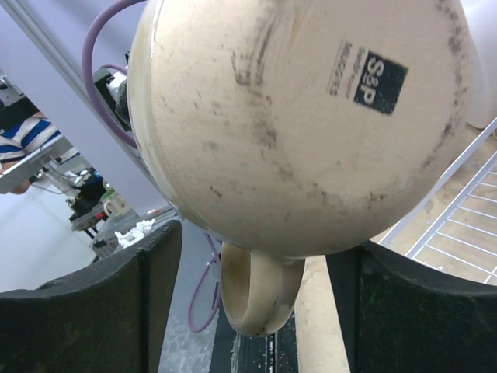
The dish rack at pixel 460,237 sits 42.4 cm from the gripper's fingertips.
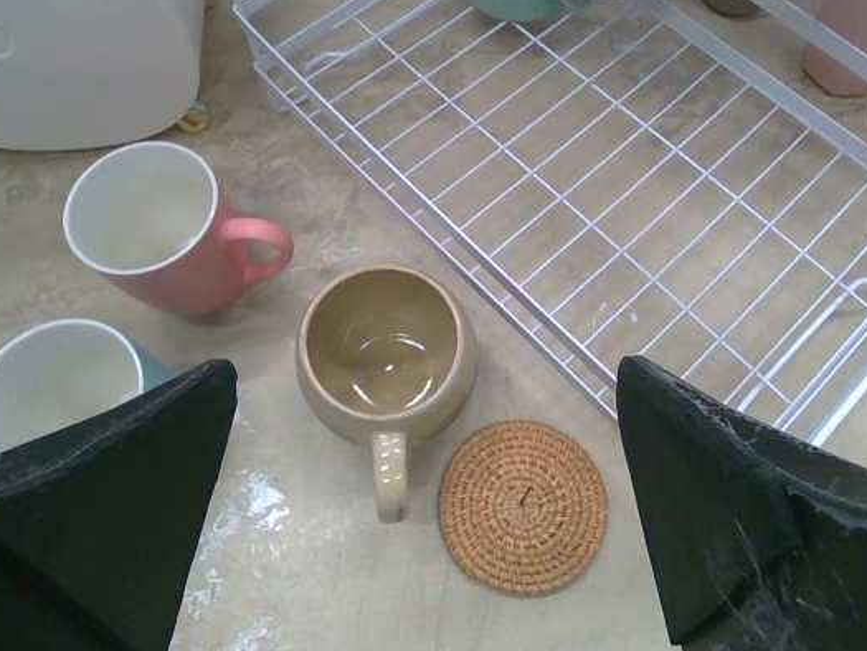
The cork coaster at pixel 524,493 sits 26.4 cm from the gripper's fingertips.
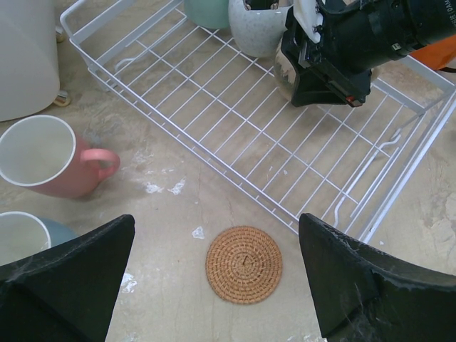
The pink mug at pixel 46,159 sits 30.9 cm from the gripper's fingertips.
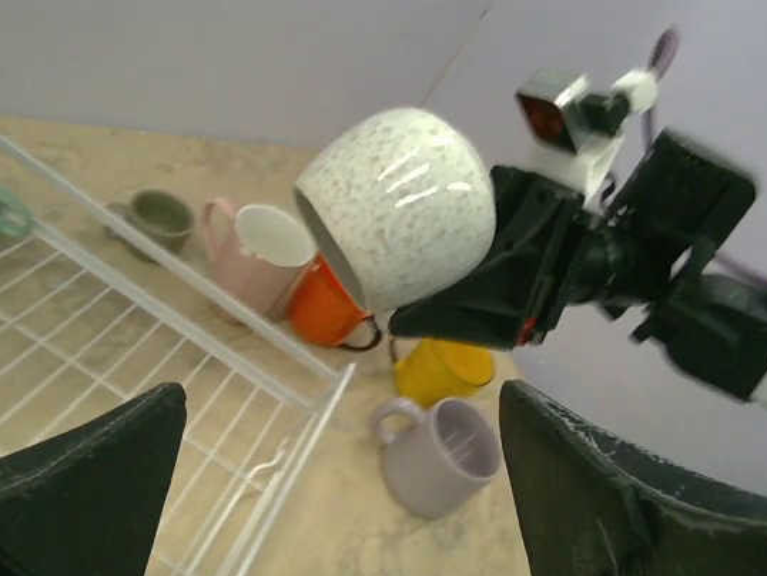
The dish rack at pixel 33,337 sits 41.9 cm from the gripper's fingertips.
